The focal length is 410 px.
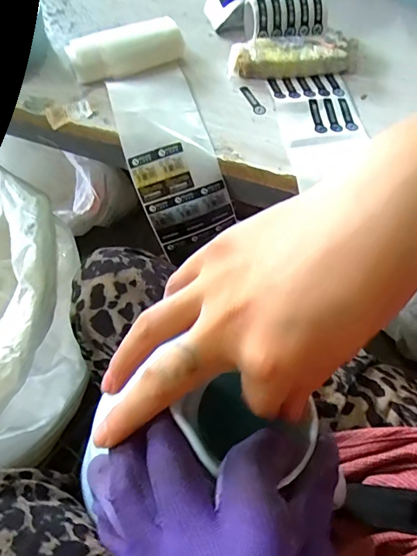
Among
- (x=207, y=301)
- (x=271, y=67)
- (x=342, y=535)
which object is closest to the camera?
(x=207, y=301)

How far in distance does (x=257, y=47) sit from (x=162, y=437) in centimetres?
49.3

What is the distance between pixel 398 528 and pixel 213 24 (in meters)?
0.618

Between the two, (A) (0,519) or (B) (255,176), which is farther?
(B) (255,176)

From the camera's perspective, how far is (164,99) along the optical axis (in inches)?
19.69

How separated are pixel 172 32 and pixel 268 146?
0.200 metres

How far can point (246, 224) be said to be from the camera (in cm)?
19.9

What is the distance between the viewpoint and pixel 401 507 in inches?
12.28

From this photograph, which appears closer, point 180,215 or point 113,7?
point 180,215

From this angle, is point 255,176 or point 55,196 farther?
point 55,196

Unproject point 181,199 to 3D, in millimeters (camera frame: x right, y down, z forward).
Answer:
(-31, -93, 487)

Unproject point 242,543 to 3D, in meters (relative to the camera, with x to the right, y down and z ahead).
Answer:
(0.014, 0.105, 0.165)

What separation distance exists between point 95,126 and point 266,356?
418 millimetres

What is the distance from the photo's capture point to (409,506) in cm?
31.0

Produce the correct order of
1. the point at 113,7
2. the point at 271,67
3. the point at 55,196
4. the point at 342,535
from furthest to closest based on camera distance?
the point at 55,196
the point at 113,7
the point at 271,67
the point at 342,535

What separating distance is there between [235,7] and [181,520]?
1.983 feet

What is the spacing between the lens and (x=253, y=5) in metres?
0.525

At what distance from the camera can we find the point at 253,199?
48.6cm

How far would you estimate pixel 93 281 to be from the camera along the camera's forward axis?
423 mm

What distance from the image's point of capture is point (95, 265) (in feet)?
1.416

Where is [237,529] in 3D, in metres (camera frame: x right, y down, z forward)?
(0.012, 0.103, 0.169)

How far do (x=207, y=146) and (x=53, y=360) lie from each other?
1.030 feet

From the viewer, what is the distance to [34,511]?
36.1 centimetres
